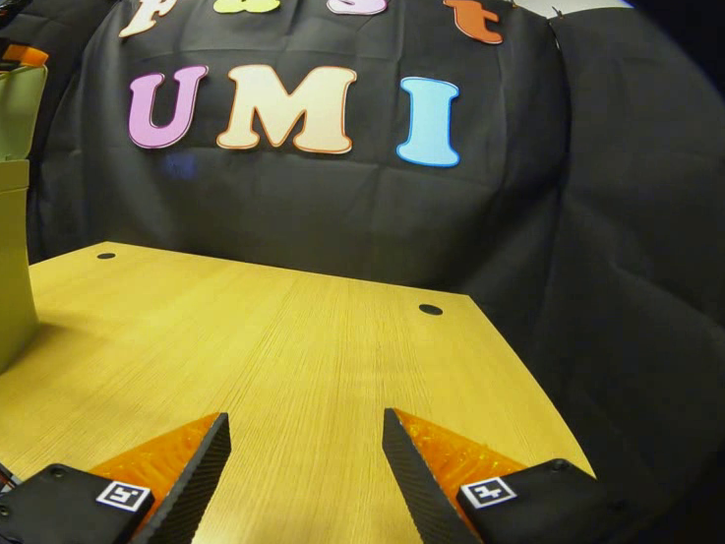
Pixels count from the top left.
- the spot at pixel (118, 404) camera distance: 9.2 inches.
- lens-to-bench seen at (288, 349) distance: 17.1 inches.
- more distant of the spot at pixel (324, 55) / the spot at pixel (542, 358): The spot at pixel (542, 358).
- depth at the spot at pixel (522, 438): 12.1 inches.
- farther target (the spot at pixel (411, 175), the spot at pixel (272, 401)): The spot at pixel (411, 175).
- the spot at pixel (542, 358)–the bench seen at (288, 349) distance: 33.7 inches.
- the spot at pixel (400, 143) z-depth: 30.9 inches.
